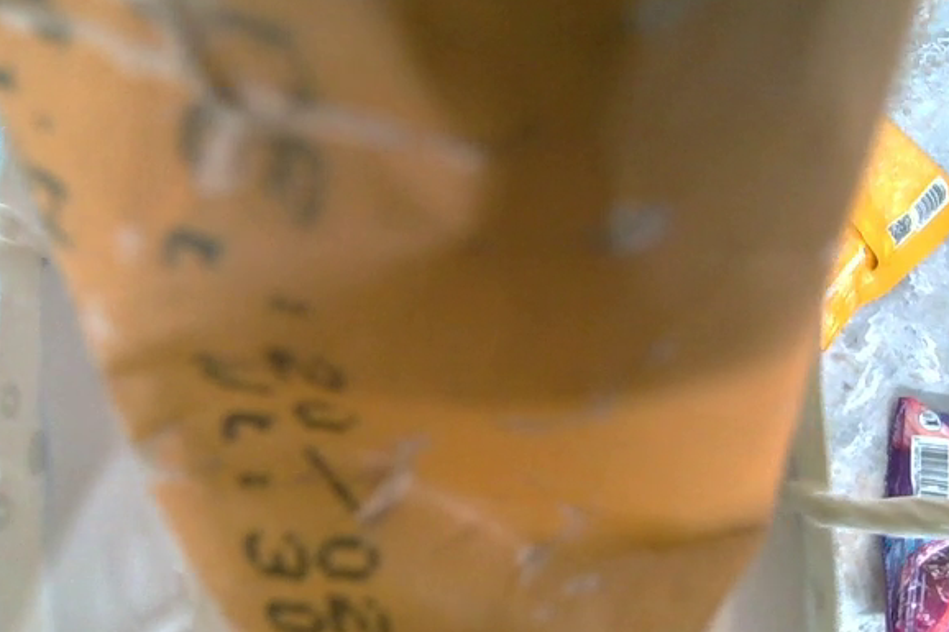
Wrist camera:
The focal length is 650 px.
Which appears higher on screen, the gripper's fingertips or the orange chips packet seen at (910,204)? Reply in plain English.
In the 2D image, the orange chips packet seen at (910,204) appears higher than the gripper's fingertips.
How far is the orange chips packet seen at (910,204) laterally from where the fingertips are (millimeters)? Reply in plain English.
Taken left-right from the claw, the orange chips packet seen at (910,204) is located 245 mm to the right.
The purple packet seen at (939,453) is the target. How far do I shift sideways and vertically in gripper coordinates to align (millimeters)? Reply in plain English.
Aligning the claw with the purple packet seen at (939,453) in gripper coordinates takes 248 mm to the right and 149 mm down.
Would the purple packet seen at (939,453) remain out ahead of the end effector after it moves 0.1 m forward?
Yes
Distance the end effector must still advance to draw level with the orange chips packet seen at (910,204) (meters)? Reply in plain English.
Looking down the gripper's axis, the fingertips are behind the orange chips packet seen at (910,204) by 0.277 m.
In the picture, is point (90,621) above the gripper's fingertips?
No.
